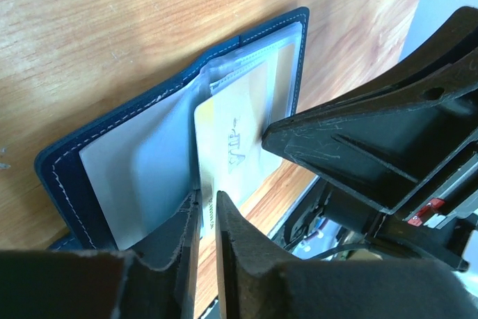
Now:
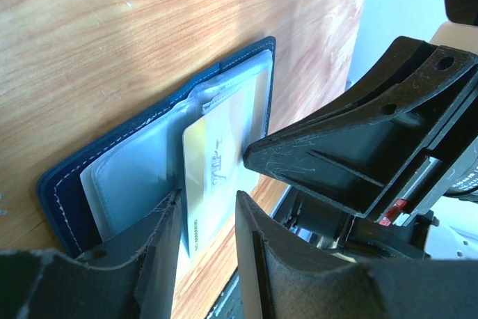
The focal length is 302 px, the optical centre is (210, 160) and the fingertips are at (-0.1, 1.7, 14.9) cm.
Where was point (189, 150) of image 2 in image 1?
[202, 129]
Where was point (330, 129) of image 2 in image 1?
[361, 112]
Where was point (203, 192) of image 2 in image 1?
[218, 170]
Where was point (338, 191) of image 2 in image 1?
[365, 183]
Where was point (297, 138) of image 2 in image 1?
[321, 120]
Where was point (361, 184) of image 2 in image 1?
[392, 177]
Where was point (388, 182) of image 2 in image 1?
[424, 177]
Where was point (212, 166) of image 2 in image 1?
[229, 145]
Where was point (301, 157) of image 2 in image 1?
[325, 142]
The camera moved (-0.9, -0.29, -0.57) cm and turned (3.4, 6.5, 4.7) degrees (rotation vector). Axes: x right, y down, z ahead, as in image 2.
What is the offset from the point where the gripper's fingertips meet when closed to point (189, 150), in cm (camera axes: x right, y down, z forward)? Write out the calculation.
In image 1: (202, 129)
Lens distortion: small
Corrected for the turn = (202, 129) rotated by (-3.4, -6.5, -4.7) degrees = (166, 149)
Parallax in x = 166 - 189 = -23 px
Pixels from centre = 166 - 210 = -44 px
Depth = (focal length * move right - pixels from centre * move ahead) / parallax = (302 * (-0.9) - (-44) * (-0.57)) / (-23) = (-271.8 - 25.08) / (-23) = -296.88 / (-23) = 12.9 cm
Right of the camera = (x - centre x) * depth / focal length = (189 - 210) * 12.9 / 302 = -0.9 cm
Down from the camera = (y - centre y) * depth / focal length = (150 - 160) * 12.9 / 302 = -0.4 cm
From the fingertips = (right, down, depth) - fingertips = (-0.9, -0.4, 12.9) - (-0.1, 1.7, 14.9) = (-0.8, -2.1, -2.0) cm
Between the fingers? no
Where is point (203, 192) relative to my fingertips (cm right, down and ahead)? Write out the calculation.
In image 1: (218, 170)
Lens distortion: small
Corrected for the turn = (218, 170) rotated by (-3.4, -6.5, -4.7) degrees = (185, 189)
Parallax in x = 185 - 203 = -18 px
Pixels from centre = 185 - 210 = -25 px
Depth = (focal length * move right - pixels from centre * move ahead) / parallax = (302 * (-0.9) - (-25) * (-0.57)) / (-18) = (-271.8 - 14.25) / (-18) = -286.05 / (-18) = 15.9 cm
Right of the camera = (x - centre x) * depth / focal length = (203 - 210) * 15.9 / 302 = -0.4 cm
Down from the camera = (y - centre y) * depth / focal length = (192 - 160) * 15.9 / 302 = 1.7 cm
From the fingertips = (right, down, depth) - fingertips = (-0.4, 1.7, 15.9) - (-0.1, 1.7, 14.9) = (-0.3, 0.0, 1.0) cm
Between the fingers? maybe
